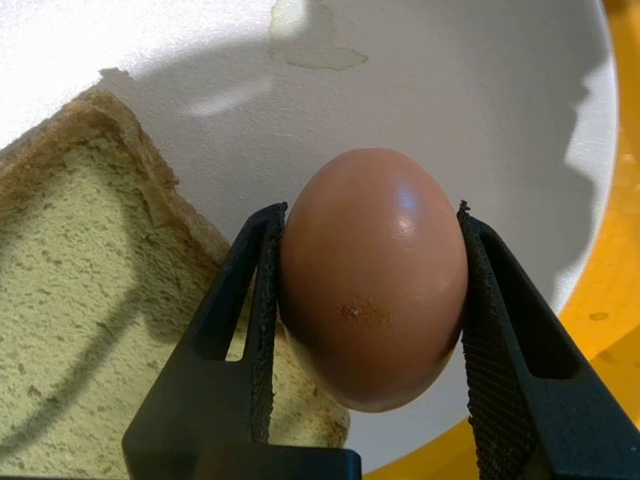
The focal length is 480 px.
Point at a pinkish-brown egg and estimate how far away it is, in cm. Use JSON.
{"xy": [373, 279], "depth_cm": 9.0}
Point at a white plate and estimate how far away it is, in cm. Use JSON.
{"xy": [439, 78], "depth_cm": 11.3}
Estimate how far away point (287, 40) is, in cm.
10.3
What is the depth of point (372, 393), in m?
0.099
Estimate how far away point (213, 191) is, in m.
0.117
